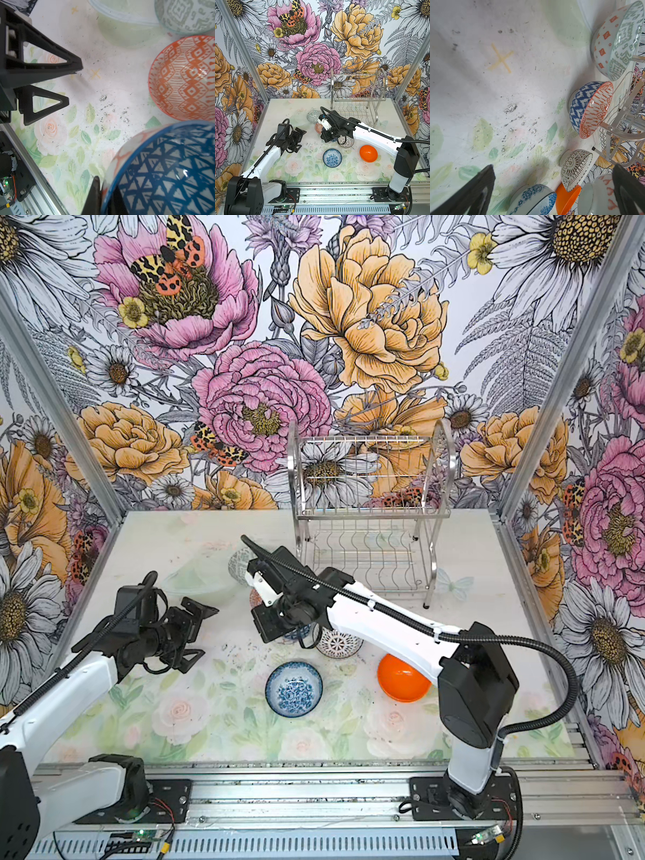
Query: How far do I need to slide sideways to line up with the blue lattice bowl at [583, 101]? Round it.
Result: 2 inches to the right
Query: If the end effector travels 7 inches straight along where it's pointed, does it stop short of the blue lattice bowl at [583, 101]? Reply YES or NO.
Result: NO
